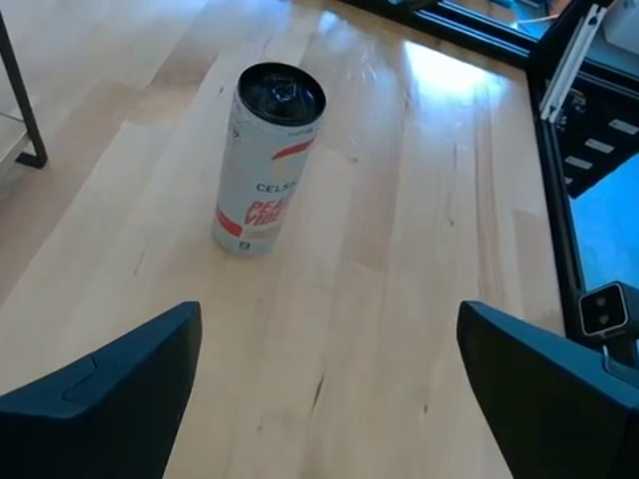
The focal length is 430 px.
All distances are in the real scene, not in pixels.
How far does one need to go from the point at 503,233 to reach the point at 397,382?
0.732 ft

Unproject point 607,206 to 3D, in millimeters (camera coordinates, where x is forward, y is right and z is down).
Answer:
(2057, 1308, -148)

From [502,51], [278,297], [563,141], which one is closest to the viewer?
[278,297]

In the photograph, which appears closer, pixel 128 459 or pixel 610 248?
pixel 128 459

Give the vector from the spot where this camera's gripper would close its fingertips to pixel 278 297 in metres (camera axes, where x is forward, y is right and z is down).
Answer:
(0.250, -0.036, 0.028)

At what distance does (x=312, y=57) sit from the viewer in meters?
0.546

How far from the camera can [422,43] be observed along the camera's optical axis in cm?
64.2

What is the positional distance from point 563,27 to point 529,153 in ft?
0.672

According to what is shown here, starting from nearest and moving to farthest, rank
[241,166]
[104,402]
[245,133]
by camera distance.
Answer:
[104,402] → [245,133] → [241,166]

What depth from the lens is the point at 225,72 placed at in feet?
1.594

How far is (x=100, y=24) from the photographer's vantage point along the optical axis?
467 mm

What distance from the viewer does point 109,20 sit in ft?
1.558

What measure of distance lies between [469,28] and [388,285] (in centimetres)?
48.0

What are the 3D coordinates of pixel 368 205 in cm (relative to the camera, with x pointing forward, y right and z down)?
(44.3, 4.8, -3.4)

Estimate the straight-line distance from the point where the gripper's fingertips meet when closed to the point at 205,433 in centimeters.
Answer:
22.8

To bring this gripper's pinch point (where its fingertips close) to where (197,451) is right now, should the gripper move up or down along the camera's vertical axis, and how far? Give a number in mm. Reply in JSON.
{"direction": "down", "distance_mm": 123}

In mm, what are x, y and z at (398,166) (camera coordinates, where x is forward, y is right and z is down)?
(487, 86, -80)

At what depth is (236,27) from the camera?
1.753 feet

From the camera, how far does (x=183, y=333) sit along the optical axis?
0.090 m

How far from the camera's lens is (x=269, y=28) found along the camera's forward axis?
553mm

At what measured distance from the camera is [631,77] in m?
0.719

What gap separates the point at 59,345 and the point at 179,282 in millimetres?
96

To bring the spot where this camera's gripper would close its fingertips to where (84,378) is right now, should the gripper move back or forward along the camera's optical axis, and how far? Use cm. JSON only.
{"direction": "back", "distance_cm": 4.6}

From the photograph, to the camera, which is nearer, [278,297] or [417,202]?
[278,297]

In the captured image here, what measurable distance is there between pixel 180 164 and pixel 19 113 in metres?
0.153

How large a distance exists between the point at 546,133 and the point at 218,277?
1.624 feet
